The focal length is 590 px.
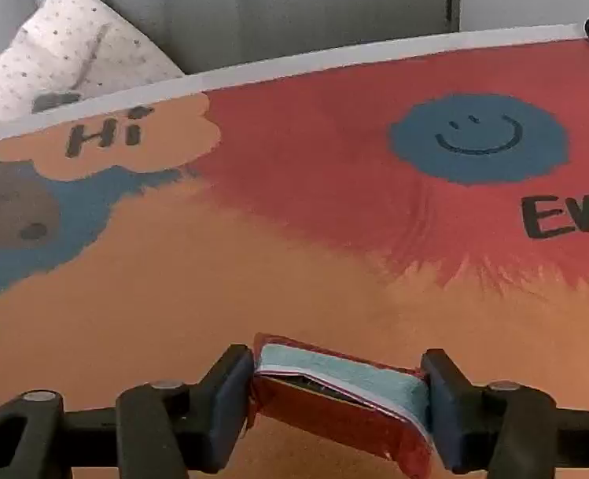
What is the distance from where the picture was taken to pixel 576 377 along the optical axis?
0.178 meters

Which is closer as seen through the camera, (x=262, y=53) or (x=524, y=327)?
(x=524, y=327)

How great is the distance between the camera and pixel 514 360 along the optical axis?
188 millimetres

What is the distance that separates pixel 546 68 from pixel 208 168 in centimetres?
22.7

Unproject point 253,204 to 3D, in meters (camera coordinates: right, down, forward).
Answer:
(-0.019, -0.016, 0.275)

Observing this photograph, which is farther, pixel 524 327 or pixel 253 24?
pixel 253 24

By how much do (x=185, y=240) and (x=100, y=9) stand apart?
27.85 inches

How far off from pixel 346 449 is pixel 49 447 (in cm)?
11.4

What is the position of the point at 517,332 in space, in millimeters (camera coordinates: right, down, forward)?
(79, 33, 196)

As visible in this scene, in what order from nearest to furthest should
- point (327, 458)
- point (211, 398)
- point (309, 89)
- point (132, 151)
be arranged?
point (211, 398) → point (327, 458) → point (132, 151) → point (309, 89)

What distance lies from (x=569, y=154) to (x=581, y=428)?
222mm

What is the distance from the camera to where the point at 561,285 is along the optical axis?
0.689 feet

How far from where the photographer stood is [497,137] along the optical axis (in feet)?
0.957

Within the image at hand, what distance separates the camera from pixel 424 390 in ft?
0.395

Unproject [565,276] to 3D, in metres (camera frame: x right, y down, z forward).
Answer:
(0.105, 0.015, 0.212)

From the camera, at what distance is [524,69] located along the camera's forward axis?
1.149ft

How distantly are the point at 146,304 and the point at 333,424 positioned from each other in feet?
0.420

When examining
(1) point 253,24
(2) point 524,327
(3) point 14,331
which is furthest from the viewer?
(1) point 253,24

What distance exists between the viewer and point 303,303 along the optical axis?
0.222 meters

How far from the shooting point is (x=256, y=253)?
0.248 metres

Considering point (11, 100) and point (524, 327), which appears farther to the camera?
point (11, 100)

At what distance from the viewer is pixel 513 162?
0.274 metres

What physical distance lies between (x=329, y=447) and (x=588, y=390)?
0.285ft
